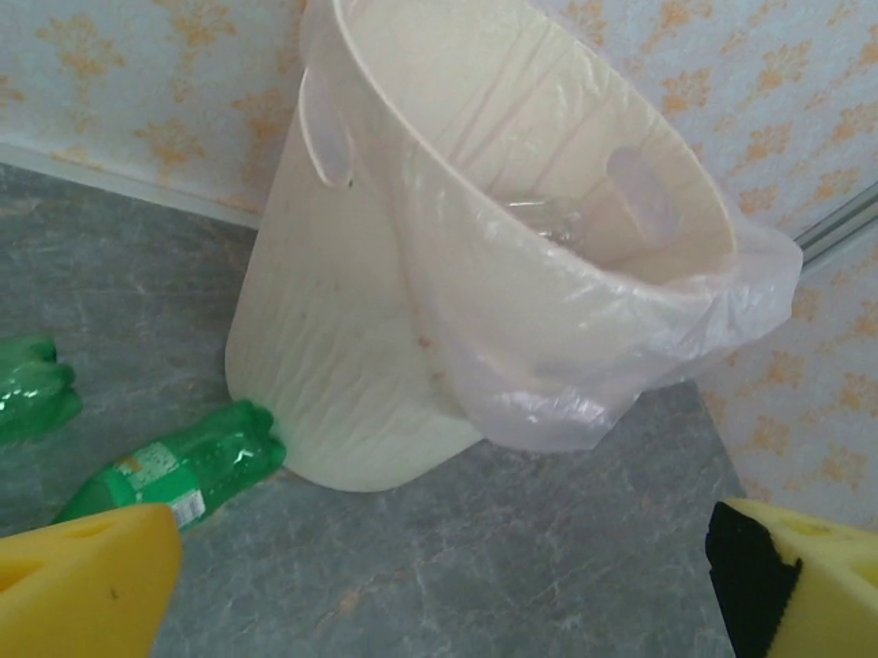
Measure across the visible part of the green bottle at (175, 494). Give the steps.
True span ≈ 5.7 cm
Edge pixels: (149, 442), (191, 526)
Span in pixels = √((191 − 149)² + (526 − 442)²) = 94 px
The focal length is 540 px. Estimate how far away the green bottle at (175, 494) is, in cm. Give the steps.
Depth = focal length × true span / span in pixels = 540 × 5.7 / 94 = 32.7 cm
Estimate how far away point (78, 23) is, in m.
0.405
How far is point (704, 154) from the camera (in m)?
0.598
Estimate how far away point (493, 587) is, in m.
0.446
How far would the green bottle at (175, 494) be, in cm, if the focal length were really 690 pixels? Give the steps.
Depth = focal length × true span / span in pixels = 690 × 5.7 / 94 = 41.8 cm
